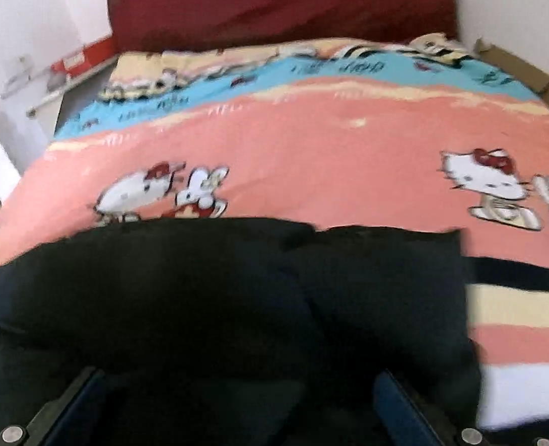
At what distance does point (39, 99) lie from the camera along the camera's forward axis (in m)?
0.983

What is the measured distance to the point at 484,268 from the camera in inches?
10.11

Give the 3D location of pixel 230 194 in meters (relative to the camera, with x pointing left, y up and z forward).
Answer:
(0.057, 0.039, 0.407)

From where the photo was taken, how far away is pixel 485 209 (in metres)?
0.324

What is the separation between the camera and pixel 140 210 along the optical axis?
1.353 ft

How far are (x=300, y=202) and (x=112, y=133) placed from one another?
610mm

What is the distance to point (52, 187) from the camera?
1.822 ft

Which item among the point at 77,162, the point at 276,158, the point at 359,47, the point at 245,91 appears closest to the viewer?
the point at 276,158

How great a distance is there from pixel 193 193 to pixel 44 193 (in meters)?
0.404

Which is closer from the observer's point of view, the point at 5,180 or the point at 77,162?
the point at 77,162

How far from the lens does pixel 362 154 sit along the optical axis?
44.3 cm

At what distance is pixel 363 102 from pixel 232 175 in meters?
0.339

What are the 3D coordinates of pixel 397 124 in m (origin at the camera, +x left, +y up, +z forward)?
(-0.220, 0.182, 0.507)

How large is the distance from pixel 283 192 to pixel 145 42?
3.830 feet

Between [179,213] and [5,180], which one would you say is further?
[5,180]

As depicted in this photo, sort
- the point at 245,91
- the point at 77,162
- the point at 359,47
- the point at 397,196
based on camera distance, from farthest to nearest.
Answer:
the point at 359,47
the point at 245,91
the point at 77,162
the point at 397,196

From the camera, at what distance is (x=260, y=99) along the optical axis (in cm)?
66.0

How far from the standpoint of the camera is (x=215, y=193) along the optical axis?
41.3 centimetres

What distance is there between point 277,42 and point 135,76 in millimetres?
566

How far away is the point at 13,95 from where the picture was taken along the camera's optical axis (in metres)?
0.842

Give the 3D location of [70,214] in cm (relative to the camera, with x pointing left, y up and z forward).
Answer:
(33.8, 2.8, 44.2)

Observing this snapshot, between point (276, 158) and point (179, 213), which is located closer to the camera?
point (179, 213)

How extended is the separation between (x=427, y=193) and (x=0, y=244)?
2.368ft
